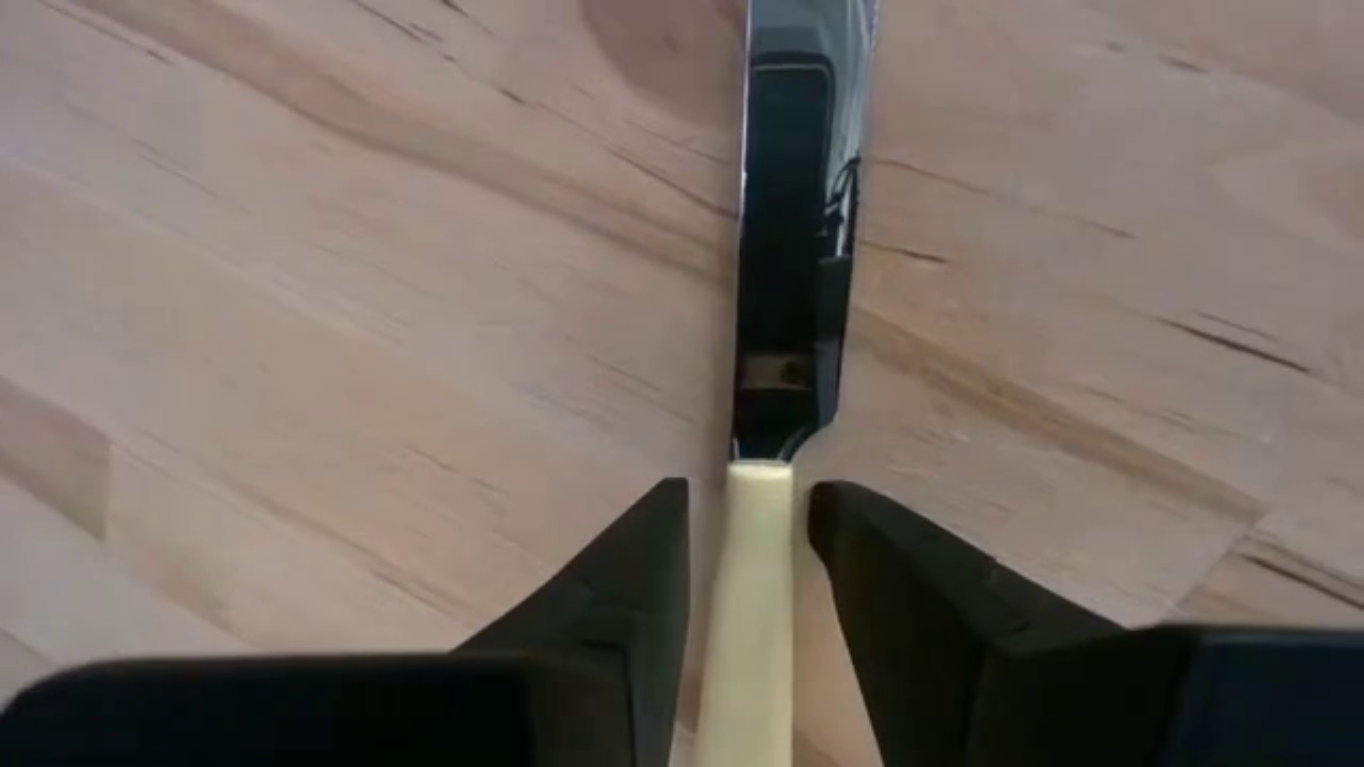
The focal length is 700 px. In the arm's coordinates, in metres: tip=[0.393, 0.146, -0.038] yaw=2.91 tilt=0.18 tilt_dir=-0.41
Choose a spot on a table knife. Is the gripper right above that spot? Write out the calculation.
Table knife: pixel (751, 576)
Spot straight below the gripper: (760, 502)
Offset right in the picture ≈ 0.000 m
Offset up in the picture ≈ -0.007 m
Picture right, in the arm's axes = (cos(yaw), sin(yaw)) = (cos(2.91), sin(2.91)) = (-0.973, 0.230)
Picture up, in the arm's axes = (-sin(yaw), cos(yaw)) = (-0.230, -0.973)
Move = offset right · picture right + offset up · picture up = 0.000 · (-0.973, 0.230) + (-0.007) · (-0.230, -0.973) = (0.002, 0.007) m
New position = tip + move = (0.393, 0.146) + (0.002, 0.007) = (0.395, 0.153) m
Length of the move = √(0.002² + 0.007²) = 0.007 m
Lined up (within 0.02 m)? 0.007 < 0.02, so yes
